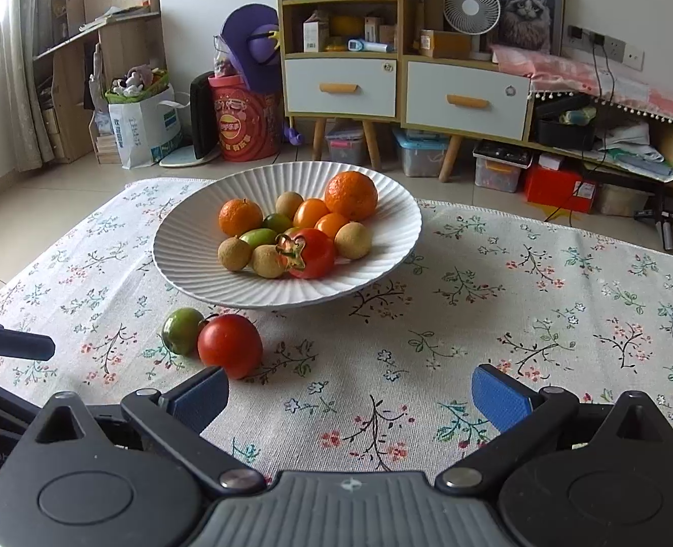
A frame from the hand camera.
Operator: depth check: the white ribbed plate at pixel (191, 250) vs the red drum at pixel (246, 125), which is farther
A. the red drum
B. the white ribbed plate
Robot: A.
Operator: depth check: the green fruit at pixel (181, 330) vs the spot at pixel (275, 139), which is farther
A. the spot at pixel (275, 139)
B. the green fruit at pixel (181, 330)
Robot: A.
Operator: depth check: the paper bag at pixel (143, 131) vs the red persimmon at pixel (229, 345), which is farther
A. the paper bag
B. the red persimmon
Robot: A.
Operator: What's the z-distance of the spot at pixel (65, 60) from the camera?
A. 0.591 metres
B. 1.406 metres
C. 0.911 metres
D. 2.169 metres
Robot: B.
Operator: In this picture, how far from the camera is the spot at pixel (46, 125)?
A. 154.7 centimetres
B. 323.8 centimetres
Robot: A.
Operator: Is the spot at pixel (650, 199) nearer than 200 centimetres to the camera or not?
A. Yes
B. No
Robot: A.
